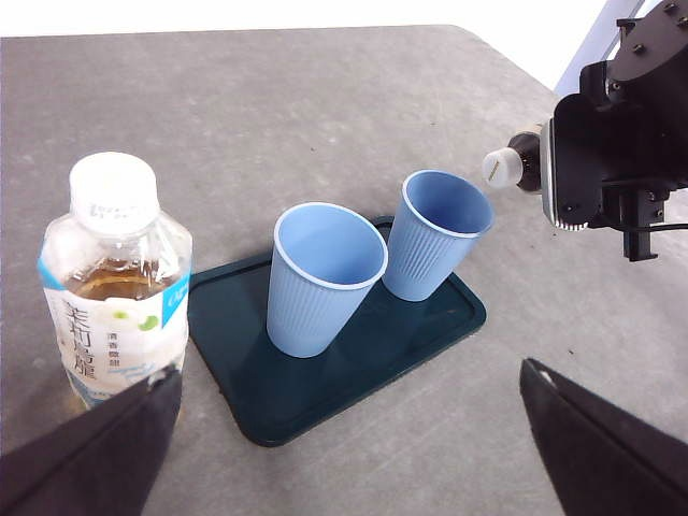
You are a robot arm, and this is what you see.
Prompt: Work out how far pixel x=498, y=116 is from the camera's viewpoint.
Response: Maybe 82.0 cm.

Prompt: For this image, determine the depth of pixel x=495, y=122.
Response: Pixel x=495, y=122 sits about 80.3 cm away.

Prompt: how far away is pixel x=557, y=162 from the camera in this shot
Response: Roughly 28.9 cm from the viewpoint.

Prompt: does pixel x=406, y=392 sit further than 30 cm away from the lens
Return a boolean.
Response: True

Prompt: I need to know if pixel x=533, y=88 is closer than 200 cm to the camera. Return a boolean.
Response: True

